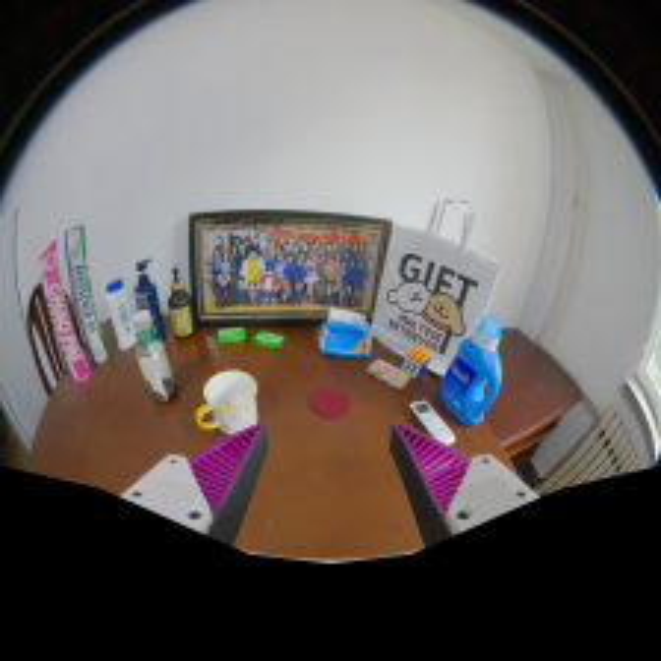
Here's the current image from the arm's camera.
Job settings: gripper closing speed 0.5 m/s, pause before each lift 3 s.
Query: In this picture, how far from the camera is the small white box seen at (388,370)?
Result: 62.7 centimetres
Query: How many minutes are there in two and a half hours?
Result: There are 150 minutes in two and a half hours.
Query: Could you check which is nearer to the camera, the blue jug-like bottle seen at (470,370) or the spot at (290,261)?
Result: the blue jug-like bottle seen at (470,370)
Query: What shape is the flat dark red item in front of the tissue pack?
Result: It is round, like a flat disc.
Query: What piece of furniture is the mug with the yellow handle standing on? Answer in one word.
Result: Table
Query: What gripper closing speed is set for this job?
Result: 0.5 m/s
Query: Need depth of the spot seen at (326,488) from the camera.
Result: 36.7 centimetres
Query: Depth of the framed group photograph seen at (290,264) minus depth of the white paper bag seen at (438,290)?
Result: 13.8 centimetres
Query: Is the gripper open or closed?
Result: The gripper is open, with its two fingers apart.
